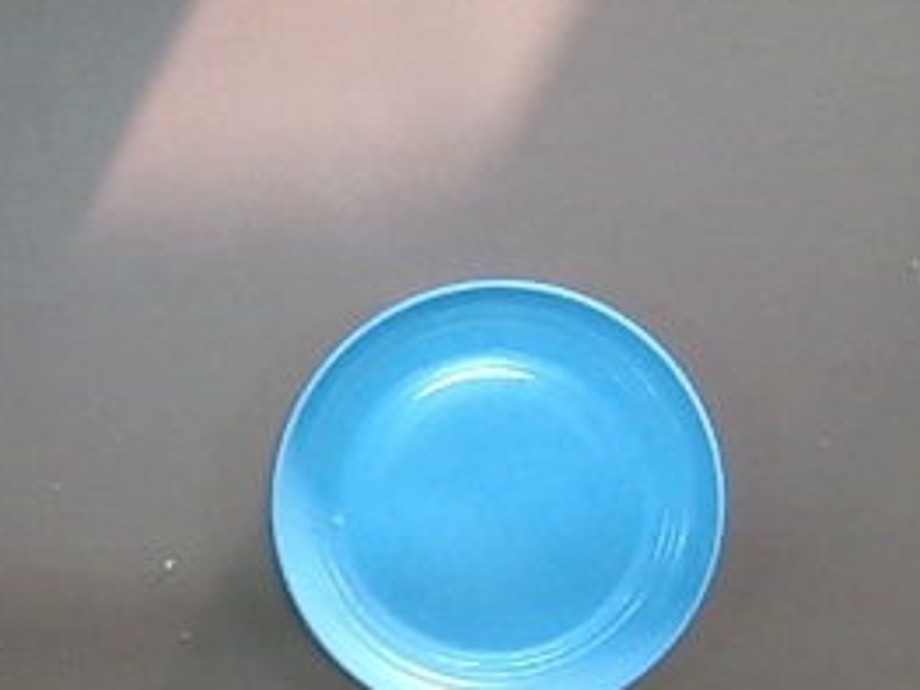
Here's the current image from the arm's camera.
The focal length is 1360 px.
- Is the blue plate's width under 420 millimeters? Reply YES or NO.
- YES.
